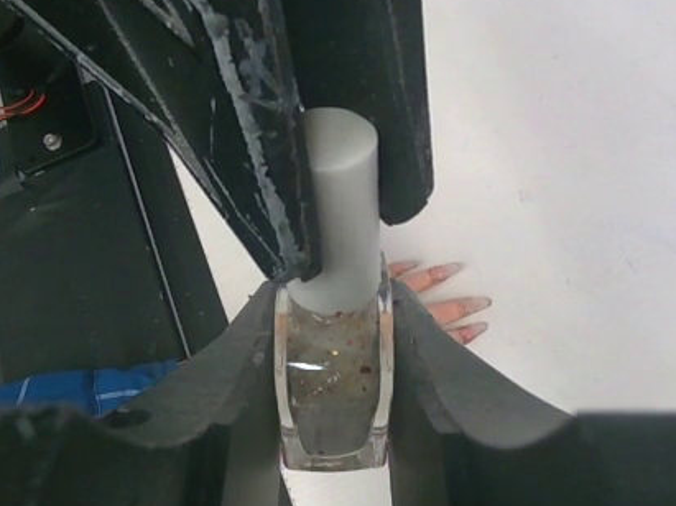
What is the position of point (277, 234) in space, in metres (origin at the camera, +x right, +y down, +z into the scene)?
(-0.009, -0.003, 0.092)

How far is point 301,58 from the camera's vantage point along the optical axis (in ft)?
0.281

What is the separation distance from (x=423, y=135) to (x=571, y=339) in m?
0.362

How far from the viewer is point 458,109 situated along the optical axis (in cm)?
48.2

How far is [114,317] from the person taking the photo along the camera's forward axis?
18.23 inches

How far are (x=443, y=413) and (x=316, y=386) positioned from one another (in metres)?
0.041

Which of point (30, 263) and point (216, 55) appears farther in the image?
point (30, 263)

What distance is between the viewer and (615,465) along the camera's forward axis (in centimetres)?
3.3

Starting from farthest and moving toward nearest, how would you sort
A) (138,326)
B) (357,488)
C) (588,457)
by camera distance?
(138,326) > (357,488) > (588,457)

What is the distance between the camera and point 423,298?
43.7 centimetres

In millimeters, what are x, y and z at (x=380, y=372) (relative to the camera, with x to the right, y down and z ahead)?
(8, 21, 116)

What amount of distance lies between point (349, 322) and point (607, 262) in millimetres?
365

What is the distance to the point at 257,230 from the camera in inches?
3.72

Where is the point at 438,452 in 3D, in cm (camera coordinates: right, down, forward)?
(1.0, 1.9, 6.3)

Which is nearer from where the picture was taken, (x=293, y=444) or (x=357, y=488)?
(x=293, y=444)

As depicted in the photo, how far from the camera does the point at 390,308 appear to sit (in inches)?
4.67

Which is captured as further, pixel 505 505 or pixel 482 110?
pixel 482 110

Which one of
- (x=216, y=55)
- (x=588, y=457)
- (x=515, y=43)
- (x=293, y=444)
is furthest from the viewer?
(x=515, y=43)

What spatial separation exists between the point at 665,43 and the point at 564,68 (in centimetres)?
7.8

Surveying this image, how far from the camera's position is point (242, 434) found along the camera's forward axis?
83mm

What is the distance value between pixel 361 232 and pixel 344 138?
0.65 inches

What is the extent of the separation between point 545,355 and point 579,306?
41 mm

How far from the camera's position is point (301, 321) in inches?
4.49
